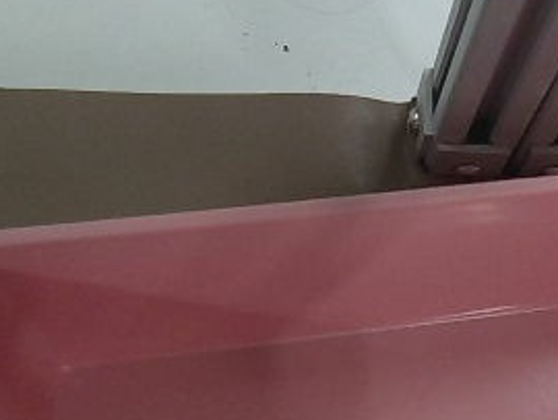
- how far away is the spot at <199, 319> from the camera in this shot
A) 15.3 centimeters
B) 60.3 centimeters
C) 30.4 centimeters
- C
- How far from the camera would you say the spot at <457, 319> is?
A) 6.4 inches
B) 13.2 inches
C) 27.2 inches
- B
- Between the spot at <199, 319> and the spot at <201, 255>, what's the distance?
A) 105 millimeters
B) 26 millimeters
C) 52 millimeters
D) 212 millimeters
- C
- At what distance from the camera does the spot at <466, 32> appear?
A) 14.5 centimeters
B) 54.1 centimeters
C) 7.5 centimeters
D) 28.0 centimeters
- D
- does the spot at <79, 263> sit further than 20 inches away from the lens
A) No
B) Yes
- A
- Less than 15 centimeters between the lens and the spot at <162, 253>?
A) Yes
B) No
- B
